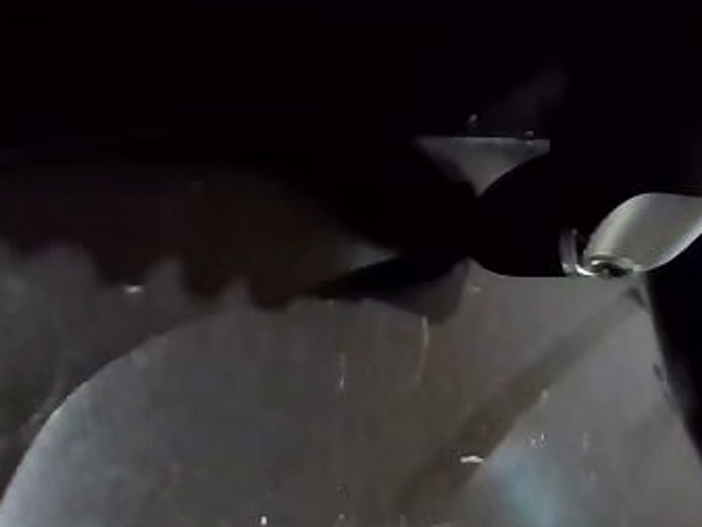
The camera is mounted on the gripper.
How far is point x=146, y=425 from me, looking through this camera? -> I'd estimate 9.9 centimeters.
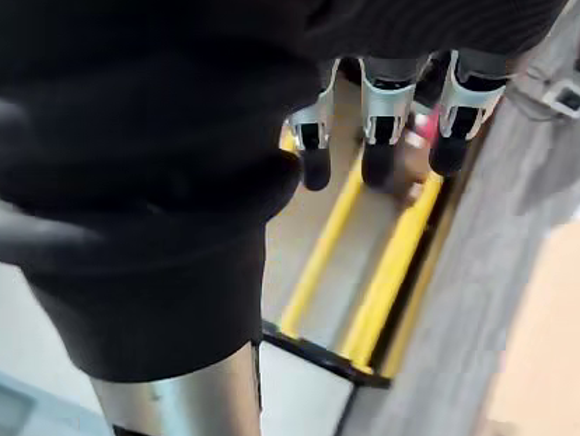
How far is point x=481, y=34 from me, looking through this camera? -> I'd estimate 6.8 centimeters.
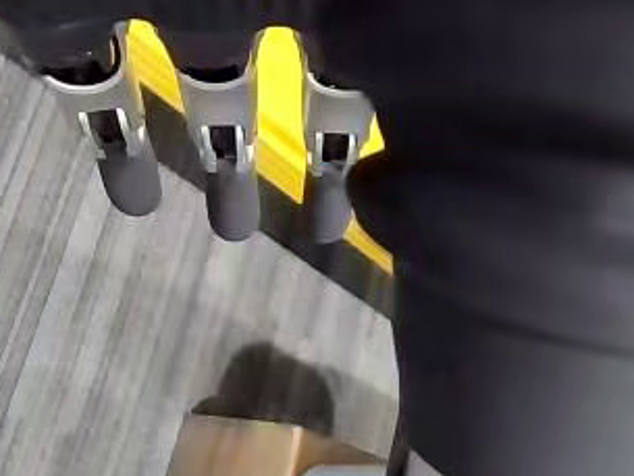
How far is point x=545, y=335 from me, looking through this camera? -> I'd estimate 6.1 centimeters.
